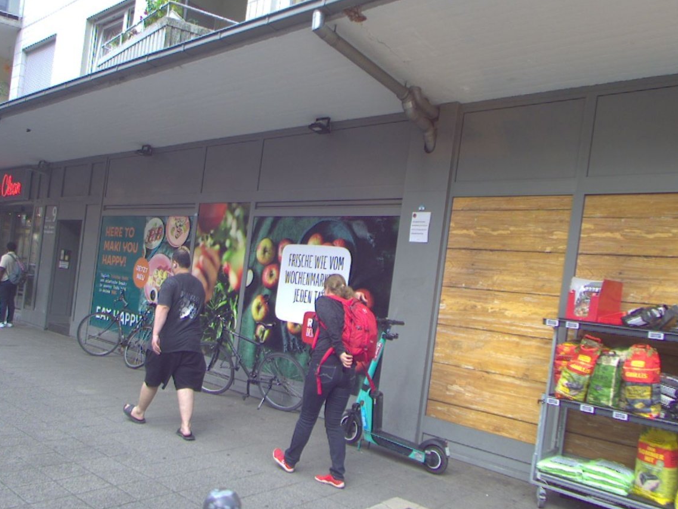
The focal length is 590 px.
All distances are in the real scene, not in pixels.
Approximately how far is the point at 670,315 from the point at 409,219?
253 centimetres

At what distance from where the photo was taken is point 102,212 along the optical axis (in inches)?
414

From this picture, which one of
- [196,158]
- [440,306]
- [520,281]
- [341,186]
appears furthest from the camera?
[196,158]

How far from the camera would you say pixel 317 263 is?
710 centimetres

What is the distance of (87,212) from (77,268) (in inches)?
64.8

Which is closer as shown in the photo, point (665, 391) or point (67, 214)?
point (665, 391)

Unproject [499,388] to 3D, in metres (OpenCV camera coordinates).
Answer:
(1.47, 1.20, 5.57)

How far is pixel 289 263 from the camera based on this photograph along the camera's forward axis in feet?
24.3

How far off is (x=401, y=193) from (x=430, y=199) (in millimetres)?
400

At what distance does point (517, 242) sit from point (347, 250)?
1.95 metres

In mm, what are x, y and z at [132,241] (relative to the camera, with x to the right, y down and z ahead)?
(-3510, -215, 9721)

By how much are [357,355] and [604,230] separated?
242 centimetres

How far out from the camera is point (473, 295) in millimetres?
5845

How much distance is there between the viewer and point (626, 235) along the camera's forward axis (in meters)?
5.14

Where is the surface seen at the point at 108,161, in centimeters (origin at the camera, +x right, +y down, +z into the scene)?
(-422, -165, 1055)

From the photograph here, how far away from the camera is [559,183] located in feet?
18.1

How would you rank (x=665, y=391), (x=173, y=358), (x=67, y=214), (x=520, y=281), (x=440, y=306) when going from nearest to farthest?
(x=665, y=391) < (x=173, y=358) < (x=520, y=281) < (x=440, y=306) < (x=67, y=214)

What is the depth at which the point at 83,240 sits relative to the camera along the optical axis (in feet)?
35.5

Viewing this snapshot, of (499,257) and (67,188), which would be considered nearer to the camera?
(499,257)

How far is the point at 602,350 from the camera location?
4512mm

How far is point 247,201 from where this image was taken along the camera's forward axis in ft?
26.3

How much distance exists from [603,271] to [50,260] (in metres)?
10.4

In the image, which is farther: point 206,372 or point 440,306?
point 440,306
